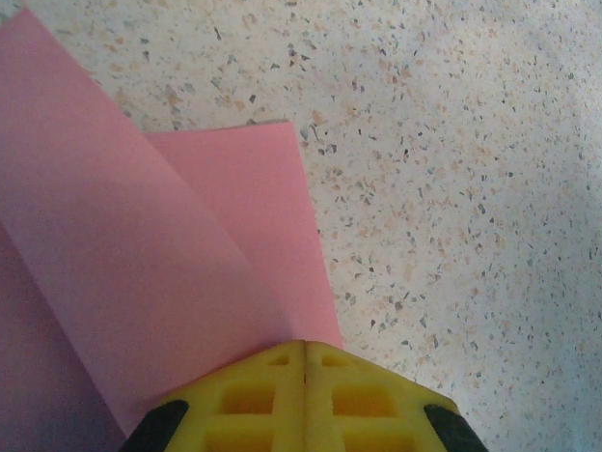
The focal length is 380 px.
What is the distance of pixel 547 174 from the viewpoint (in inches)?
7.05

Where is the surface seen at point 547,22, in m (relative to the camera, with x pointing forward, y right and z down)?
(0.194, 0.128, -0.106)

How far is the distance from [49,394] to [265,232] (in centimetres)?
5.3

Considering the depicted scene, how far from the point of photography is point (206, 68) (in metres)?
0.090

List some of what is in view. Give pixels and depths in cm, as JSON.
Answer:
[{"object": "paper plane", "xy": [183, 255], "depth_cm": 7.9}]

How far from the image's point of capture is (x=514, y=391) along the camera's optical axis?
0.148 m

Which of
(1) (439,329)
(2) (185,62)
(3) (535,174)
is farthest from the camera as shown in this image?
(3) (535,174)

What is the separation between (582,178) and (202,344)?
0.710ft

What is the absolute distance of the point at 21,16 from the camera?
0.070 meters

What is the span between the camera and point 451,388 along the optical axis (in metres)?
0.128

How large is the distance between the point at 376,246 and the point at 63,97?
8.7 cm

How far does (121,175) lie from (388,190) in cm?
7.9

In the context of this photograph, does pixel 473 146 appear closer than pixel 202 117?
No

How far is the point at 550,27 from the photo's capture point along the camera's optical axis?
0.642 feet

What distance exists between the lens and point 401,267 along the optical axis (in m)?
0.120

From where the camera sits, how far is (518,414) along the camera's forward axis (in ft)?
0.486

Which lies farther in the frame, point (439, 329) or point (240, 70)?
point (439, 329)

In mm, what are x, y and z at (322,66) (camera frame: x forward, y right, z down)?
(110, 6, -47)
